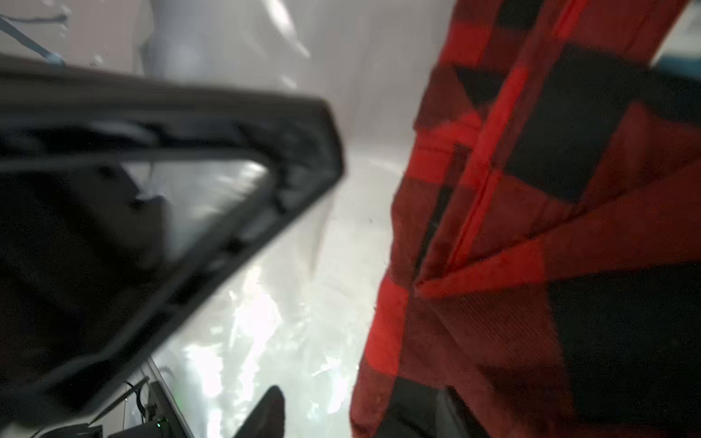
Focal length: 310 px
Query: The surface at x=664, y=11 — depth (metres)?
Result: The depth is 0.075 m.
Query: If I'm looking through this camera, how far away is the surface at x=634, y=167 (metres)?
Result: The surface at x=634, y=167 sits about 0.081 m away.
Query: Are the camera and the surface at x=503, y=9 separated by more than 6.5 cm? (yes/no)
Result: Yes
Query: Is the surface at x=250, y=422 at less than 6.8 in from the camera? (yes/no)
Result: Yes
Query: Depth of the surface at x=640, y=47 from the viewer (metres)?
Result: 0.078 m or so.
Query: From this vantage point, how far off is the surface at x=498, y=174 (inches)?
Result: It's roughly 4.1 in from the lens.
